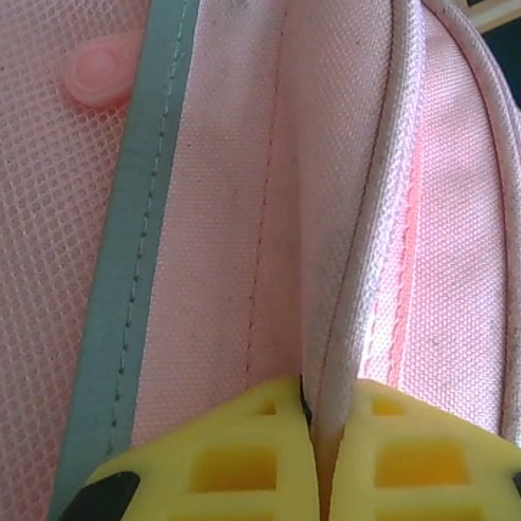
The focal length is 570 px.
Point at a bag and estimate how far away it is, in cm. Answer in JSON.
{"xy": [338, 207], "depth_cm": 9.0}
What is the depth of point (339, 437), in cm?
7.3
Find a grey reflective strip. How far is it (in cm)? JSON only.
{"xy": [99, 428], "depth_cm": 9.8}
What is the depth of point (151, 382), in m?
0.103
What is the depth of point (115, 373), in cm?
10.0
